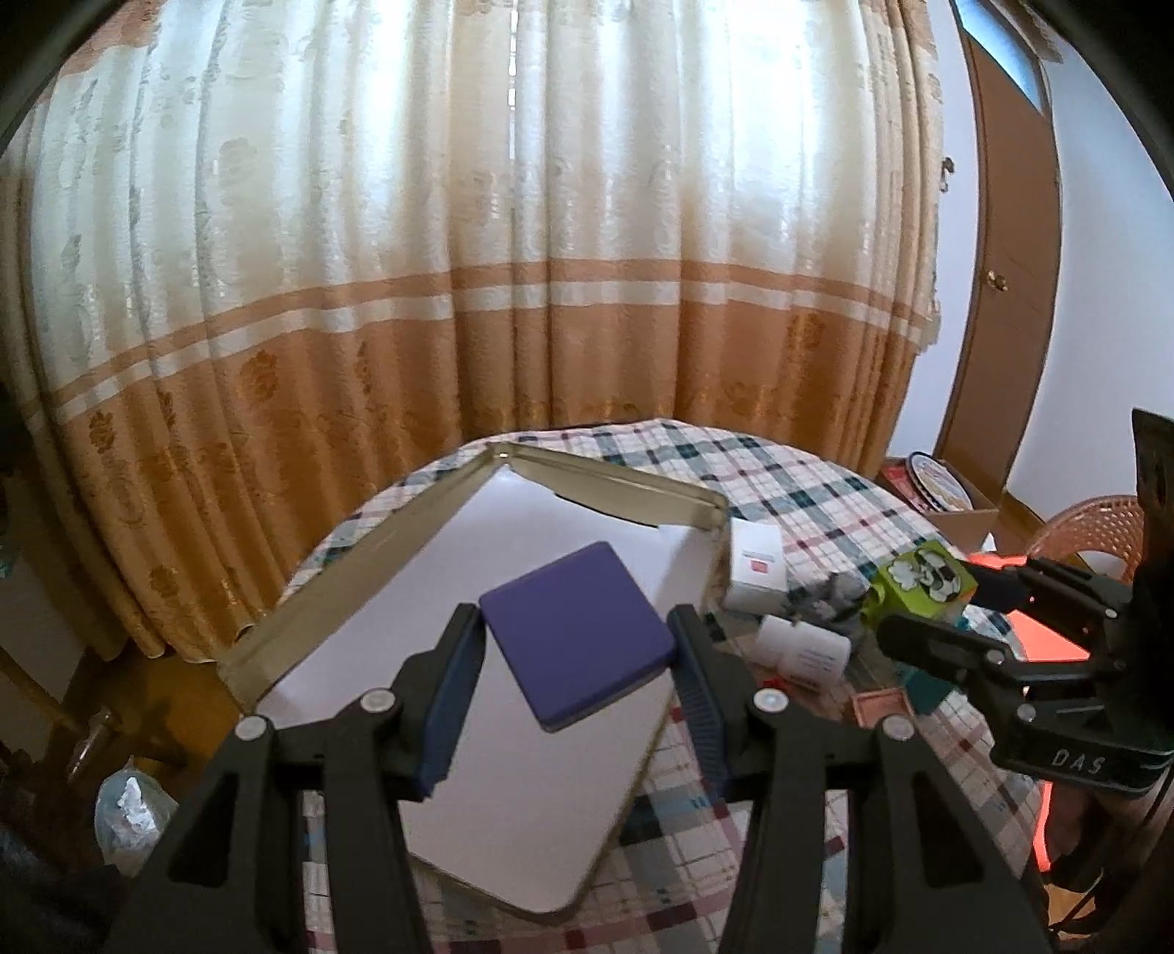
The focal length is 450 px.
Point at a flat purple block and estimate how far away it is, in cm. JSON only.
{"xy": [575, 632], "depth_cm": 10.5}
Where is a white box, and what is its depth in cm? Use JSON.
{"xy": [756, 576], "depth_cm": 27.3}
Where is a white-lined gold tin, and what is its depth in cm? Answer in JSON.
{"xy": [708, 507], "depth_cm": 31.4}
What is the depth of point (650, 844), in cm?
15.8
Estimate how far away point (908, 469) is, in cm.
93.1
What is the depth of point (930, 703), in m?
0.19
